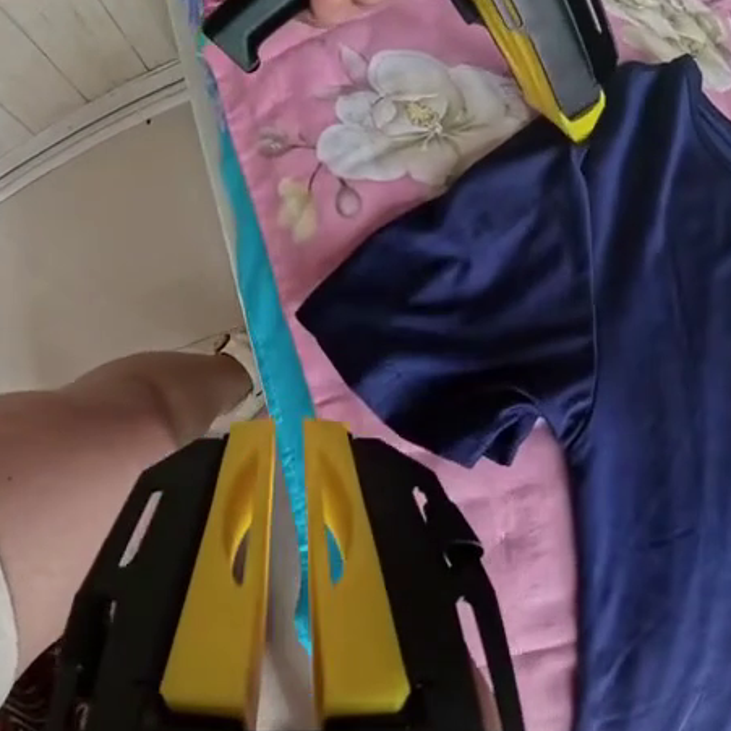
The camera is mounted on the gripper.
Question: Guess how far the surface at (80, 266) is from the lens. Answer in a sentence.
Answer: The depth is 97.6 cm.

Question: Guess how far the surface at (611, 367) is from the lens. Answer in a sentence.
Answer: The depth is 22.0 cm.

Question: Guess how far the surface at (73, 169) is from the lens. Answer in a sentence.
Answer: The depth is 104.4 cm.

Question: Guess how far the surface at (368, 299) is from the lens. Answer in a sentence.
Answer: The depth is 23.9 cm.

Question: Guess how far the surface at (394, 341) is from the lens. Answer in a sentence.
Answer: The depth is 23.1 cm.

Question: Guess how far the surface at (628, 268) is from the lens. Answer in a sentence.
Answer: The depth is 22.5 cm.

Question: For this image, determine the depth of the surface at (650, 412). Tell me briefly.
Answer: 21.4 cm or so.

